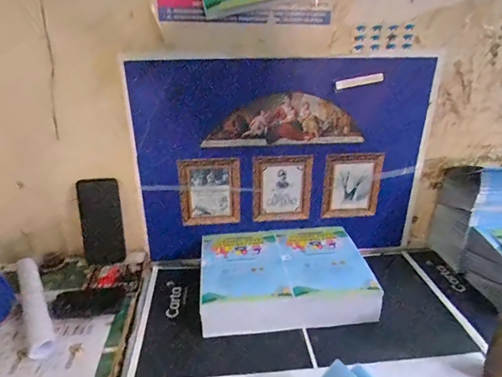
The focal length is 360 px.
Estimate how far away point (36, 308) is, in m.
0.59
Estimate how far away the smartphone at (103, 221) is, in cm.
74.5
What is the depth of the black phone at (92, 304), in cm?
62.6
